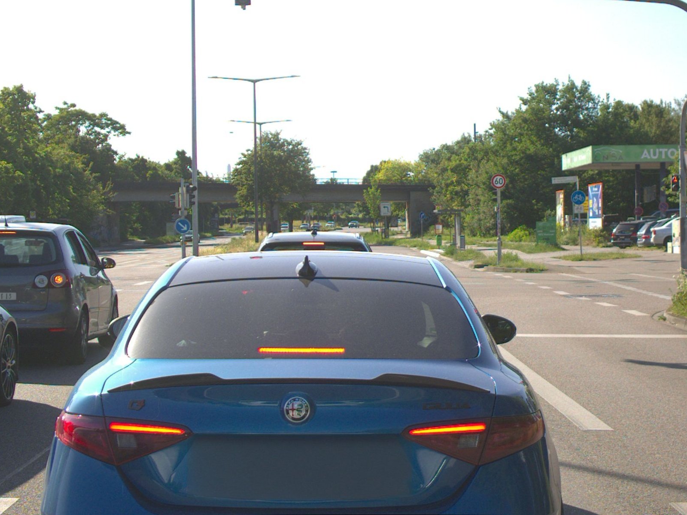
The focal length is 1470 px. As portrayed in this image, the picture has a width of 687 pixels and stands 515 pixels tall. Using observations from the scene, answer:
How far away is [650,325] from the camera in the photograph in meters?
23.3

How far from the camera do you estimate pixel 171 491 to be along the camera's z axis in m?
4.61

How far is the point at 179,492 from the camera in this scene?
463 centimetres

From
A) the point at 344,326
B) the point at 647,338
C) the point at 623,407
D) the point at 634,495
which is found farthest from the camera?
the point at 647,338

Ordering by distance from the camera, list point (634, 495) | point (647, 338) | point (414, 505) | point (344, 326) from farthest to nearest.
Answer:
point (647, 338)
point (634, 495)
point (344, 326)
point (414, 505)

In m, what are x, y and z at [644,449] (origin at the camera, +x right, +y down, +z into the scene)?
(2.14, 1.36, 10.45)

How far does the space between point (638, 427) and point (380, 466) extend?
290 inches

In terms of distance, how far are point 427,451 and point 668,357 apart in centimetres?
1396

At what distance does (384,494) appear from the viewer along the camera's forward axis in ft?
15.1

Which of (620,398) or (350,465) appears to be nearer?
(350,465)

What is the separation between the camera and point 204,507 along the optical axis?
15.1 feet

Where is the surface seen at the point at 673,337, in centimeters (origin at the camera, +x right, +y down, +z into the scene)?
(467, 113, 2076)

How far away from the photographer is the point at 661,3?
24.5m

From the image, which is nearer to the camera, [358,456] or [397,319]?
[358,456]

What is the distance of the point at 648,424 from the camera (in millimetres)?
11688

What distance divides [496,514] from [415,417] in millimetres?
403

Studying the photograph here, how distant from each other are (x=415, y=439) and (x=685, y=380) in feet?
36.7

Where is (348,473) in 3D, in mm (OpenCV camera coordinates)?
(14, 670, 4603)

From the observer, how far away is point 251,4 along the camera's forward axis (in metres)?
24.4

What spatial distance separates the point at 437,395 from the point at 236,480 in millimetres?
680

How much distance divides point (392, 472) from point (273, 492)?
1.26ft

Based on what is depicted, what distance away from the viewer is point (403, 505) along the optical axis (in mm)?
4631
